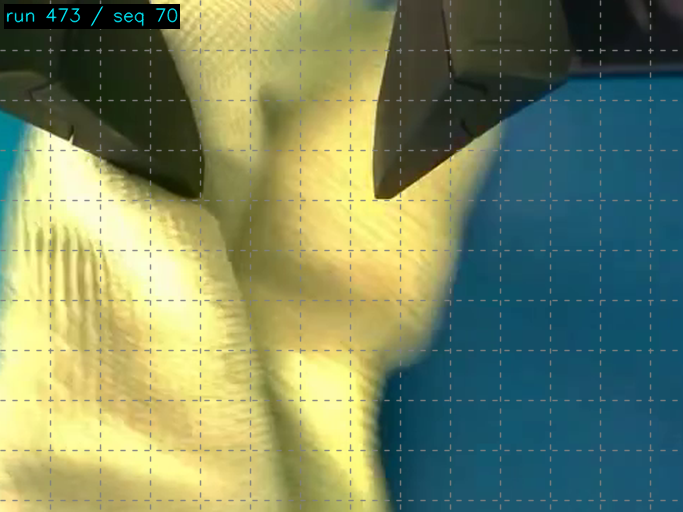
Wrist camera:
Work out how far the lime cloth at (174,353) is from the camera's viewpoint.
9.5 cm or so.

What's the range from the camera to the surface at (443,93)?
It's roughly 6.0 cm from the lens.

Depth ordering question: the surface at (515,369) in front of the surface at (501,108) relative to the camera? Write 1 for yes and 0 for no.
0

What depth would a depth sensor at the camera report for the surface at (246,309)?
I'd say 10.4 cm.

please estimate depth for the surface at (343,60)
Looks like 13.0 cm.

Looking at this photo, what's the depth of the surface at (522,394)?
The depth is 9.9 cm.

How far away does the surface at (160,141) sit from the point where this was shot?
I'd say 8.5 cm.

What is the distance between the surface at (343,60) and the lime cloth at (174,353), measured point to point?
It comes to 9.1 cm.

